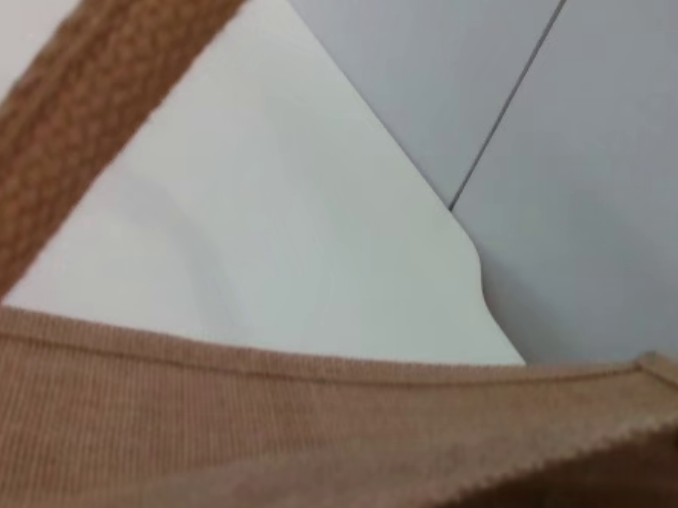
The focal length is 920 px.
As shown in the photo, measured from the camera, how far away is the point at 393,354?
0.418 m

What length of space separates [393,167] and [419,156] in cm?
1.9

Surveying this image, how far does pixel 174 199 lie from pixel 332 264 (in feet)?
0.268

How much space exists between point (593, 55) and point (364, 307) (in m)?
0.161

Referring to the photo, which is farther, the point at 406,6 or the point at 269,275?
the point at 406,6

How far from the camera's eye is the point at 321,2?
24.81 inches

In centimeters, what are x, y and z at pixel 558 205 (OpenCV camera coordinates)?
(11.0, -2.5, 46.3)

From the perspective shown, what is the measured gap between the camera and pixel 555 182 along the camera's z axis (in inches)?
18.24

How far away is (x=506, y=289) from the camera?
498 mm

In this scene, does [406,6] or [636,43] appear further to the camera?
[406,6]

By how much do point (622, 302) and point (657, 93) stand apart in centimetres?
9.8

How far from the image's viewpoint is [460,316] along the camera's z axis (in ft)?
1.510

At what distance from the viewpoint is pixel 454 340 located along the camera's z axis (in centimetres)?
44.3

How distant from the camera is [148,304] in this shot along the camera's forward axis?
386mm

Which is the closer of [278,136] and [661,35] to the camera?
[661,35]

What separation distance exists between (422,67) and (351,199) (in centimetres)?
9.9

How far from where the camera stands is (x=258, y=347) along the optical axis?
1.277ft

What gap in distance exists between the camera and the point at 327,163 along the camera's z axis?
523 mm

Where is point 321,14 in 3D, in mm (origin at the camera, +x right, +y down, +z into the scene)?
(-12, -163, 631)

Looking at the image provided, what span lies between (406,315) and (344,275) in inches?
1.42

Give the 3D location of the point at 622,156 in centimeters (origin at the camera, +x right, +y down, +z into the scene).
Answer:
(13.1, -4.5, 42.5)
